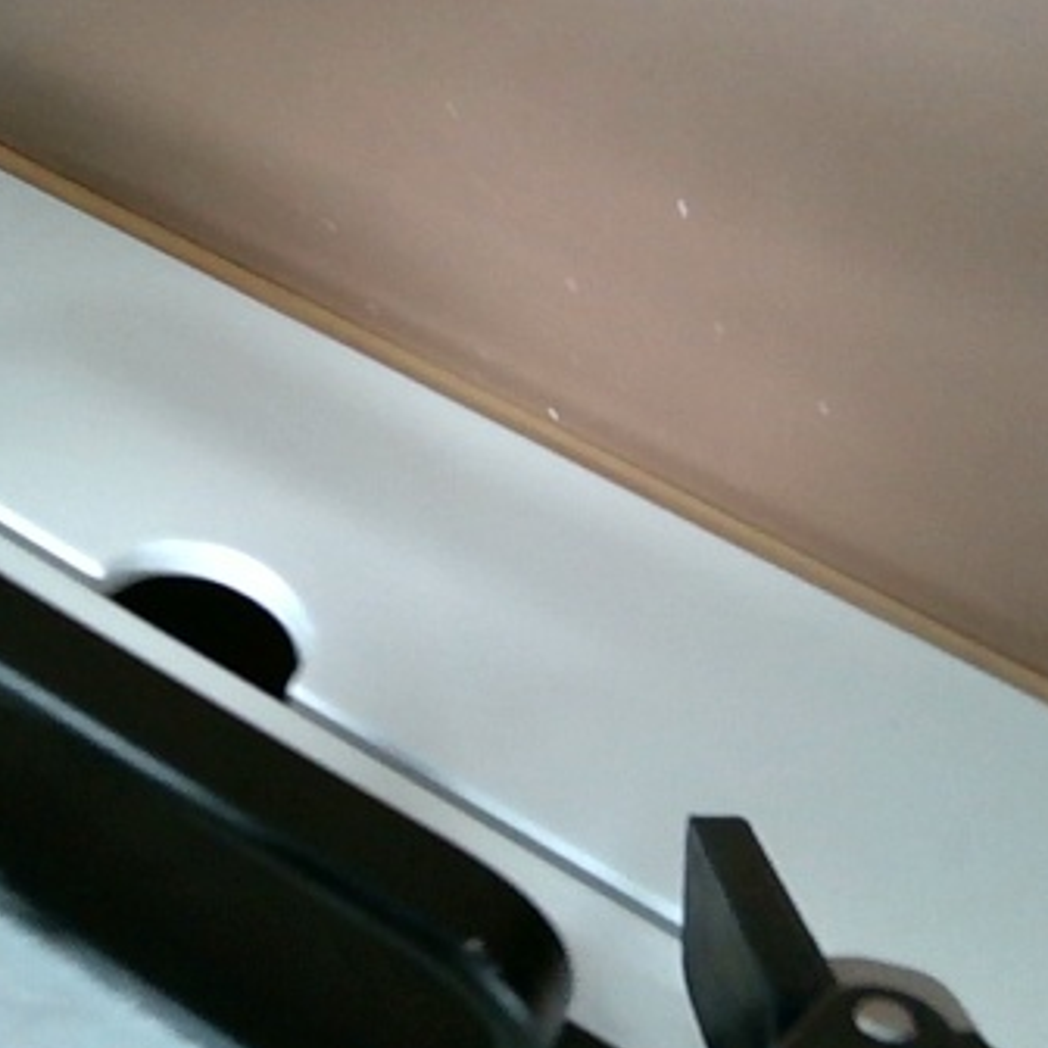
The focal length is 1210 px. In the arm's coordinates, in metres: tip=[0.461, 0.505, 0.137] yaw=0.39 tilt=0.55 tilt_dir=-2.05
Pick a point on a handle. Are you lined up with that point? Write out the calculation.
Handle: pixel (10, 678)
Where the gripper would land: (343, 840)
Gap right in the image ≈ -0.043 m
Gap up in the image ≈ 0.021 m
Image right, in the arm's axes = (cos(yaw), sin(yaw)) = (cos(0.39), sin(0.39)) = (0.925, 0.380)
Image up, in the arm's axes = (-sin(yaw), cos(yaw)) = (-0.380, 0.925)
Move = gap right × image right + gap up × image up = -0.043 × (0.925, 0.380) + 0.021 × (-0.380, 0.925) = (-0.048, 0.003) m
Target = tip + move = (0.461, 0.505) + (-0.048, 0.003) = (0.413, 0.508) m
Distance to move = √((-0.048)² + 0.003²) = 0.048 m
Lined up (within 0.02 m)? 0.048 ≥ 0.02, so no
